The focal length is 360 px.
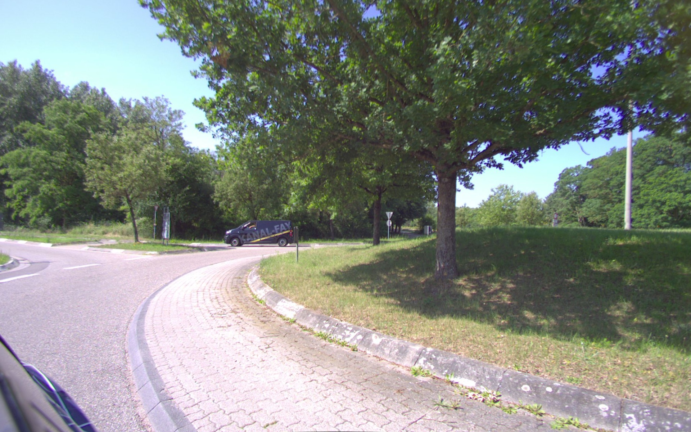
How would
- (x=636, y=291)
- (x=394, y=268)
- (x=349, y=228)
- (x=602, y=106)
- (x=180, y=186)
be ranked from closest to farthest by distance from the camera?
(x=602, y=106) → (x=636, y=291) → (x=394, y=268) → (x=180, y=186) → (x=349, y=228)

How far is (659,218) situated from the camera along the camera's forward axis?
4522 cm

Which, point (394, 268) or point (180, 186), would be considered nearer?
point (394, 268)

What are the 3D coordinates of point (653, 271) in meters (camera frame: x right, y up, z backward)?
(4.96, -0.88, -5.69)

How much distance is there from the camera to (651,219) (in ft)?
155

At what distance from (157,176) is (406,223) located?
6114cm

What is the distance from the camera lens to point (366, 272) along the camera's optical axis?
892cm

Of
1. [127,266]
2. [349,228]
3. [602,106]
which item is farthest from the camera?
[349,228]

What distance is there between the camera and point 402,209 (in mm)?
58895

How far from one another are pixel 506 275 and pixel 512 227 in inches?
234

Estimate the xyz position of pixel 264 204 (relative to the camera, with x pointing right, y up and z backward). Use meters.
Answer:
(-6.14, 0.81, -29.29)

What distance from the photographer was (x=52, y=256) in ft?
55.4

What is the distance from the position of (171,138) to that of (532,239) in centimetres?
3528

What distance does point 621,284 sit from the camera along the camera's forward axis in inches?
215

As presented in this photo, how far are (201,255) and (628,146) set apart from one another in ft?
61.1

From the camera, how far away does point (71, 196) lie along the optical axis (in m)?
40.0

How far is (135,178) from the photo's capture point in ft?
64.1

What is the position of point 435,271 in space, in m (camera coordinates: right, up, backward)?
(2.03, -1.17, -7.65)

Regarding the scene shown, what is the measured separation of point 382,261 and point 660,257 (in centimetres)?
573

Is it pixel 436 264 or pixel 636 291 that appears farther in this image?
pixel 436 264

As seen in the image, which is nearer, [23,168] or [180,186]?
[180,186]

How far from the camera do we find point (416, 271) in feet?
26.2

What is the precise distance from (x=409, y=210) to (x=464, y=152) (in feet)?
201
